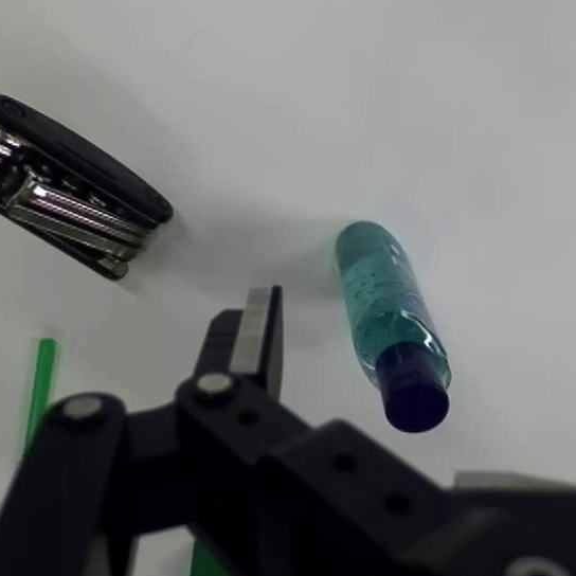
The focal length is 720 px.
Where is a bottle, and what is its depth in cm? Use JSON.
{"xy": [396, 341], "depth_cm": 27.4}
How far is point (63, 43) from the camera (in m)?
0.305
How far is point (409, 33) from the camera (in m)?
0.312
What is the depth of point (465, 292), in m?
0.373
